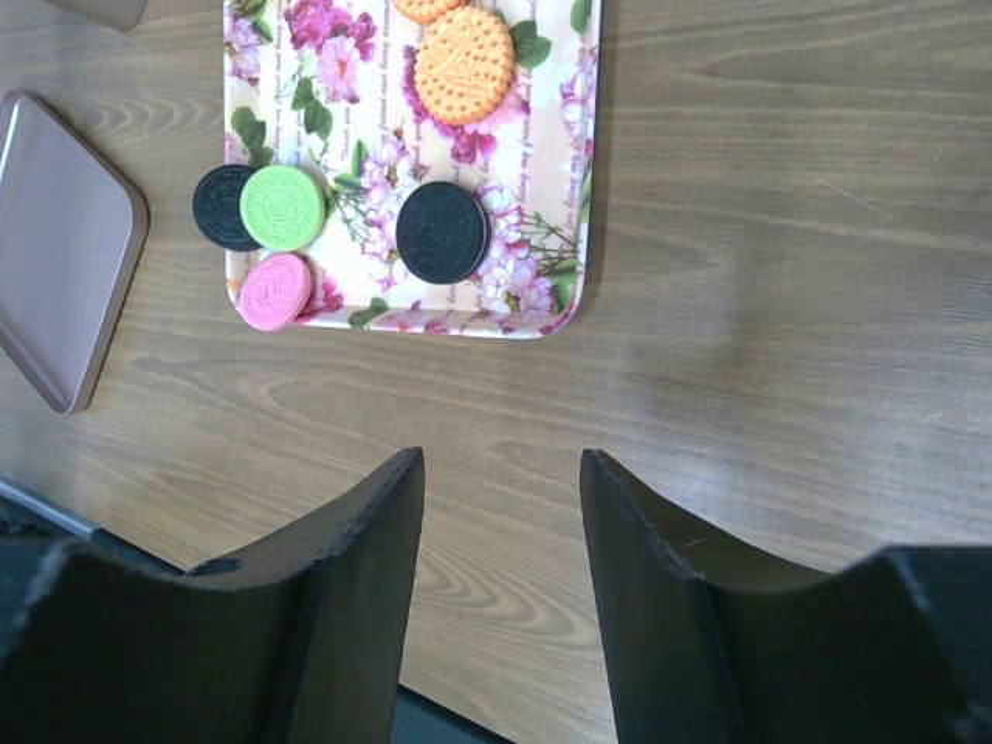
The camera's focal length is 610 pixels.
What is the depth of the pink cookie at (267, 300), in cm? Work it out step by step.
Actual size ≈ 4.4 cm
Edge pixels: (246, 322), (304, 264)
Apparent size = sqrt((304 - 246)^2 + (322 - 264)^2) = 82 px
Distance = focal length * actual size / apparent size = 610 * 4.4 / 82 = 32.7 cm
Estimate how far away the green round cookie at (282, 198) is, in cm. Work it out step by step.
Actual size ≈ 4.3 cm
Edge pixels: (282, 166), (282, 250)
Apparent size = 250 - 166 = 84 px
Distance = focal length * actual size / apparent size = 610 * 4.3 / 84 = 31.2 cm
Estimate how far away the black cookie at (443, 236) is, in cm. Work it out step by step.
Actual size ≈ 4.5 cm
Edge pixels: (443, 183), (443, 284)
Apparent size = 284 - 183 = 101 px
Distance = focal length * actual size / apparent size = 610 * 4.5 / 101 = 27.2 cm
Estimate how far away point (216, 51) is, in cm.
35.5
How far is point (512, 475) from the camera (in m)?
0.29
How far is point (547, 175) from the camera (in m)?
0.26
